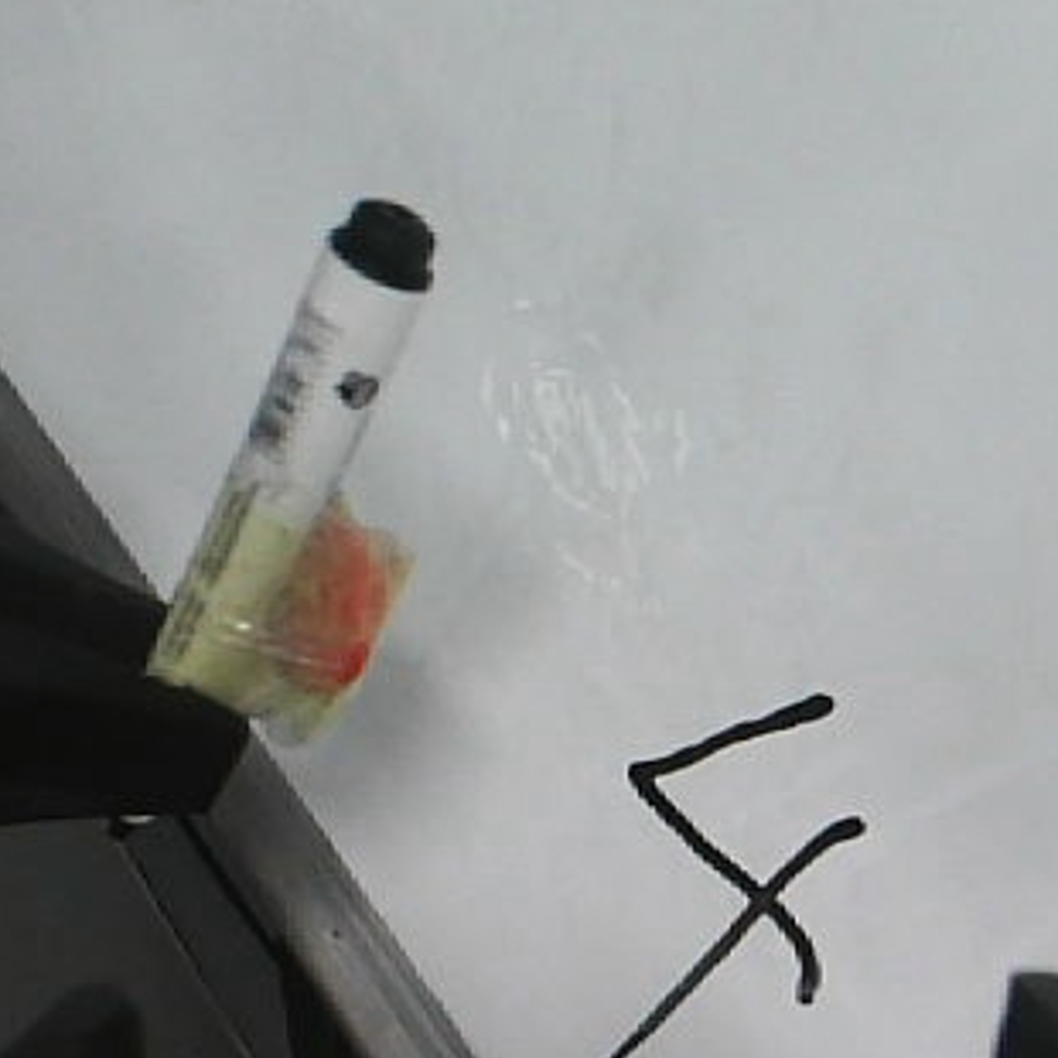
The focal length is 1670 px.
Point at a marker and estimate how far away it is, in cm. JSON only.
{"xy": [366, 288], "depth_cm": 23.0}
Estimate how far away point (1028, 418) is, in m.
0.295
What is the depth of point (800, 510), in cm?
31.3
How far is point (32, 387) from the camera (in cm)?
42.3
